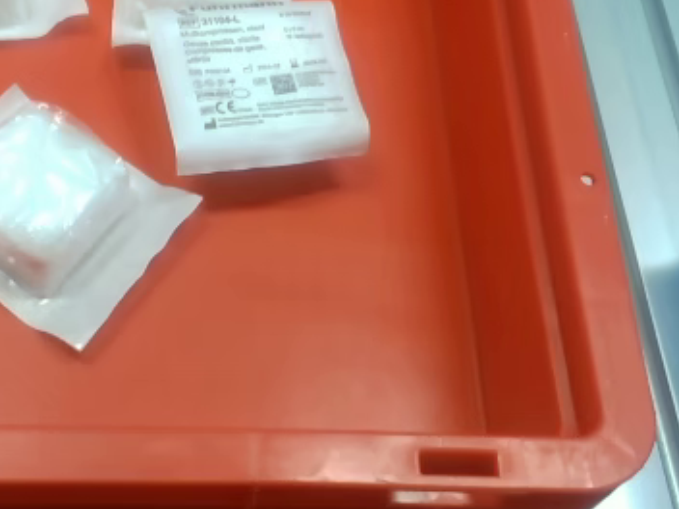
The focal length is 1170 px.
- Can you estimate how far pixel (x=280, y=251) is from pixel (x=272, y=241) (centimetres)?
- 0.5 centimetres
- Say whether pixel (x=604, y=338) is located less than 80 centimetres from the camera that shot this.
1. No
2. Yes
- 2.
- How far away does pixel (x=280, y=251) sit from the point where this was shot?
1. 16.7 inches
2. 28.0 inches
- 1.
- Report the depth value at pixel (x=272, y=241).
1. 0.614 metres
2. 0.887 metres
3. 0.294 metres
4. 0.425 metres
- 4.
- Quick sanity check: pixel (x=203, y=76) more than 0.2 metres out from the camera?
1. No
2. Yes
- 2.
